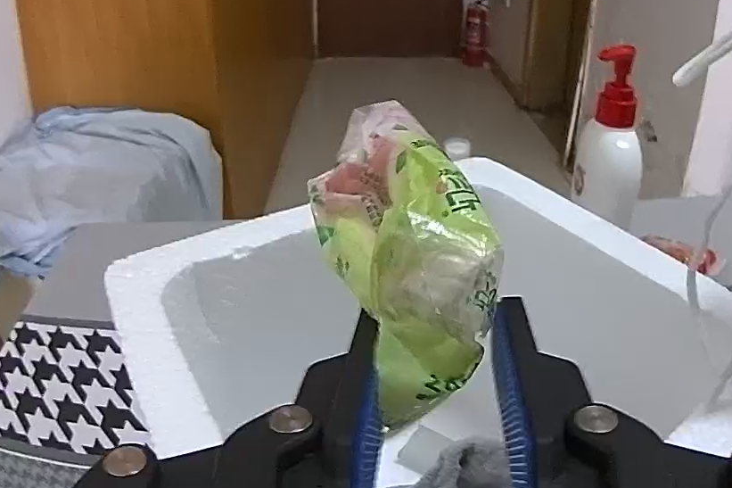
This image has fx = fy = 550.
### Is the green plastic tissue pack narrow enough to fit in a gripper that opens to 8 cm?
Yes

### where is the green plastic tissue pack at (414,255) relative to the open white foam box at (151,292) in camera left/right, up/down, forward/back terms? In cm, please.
9.1 cm to the right, then 2.4 cm up, then 5.5 cm back

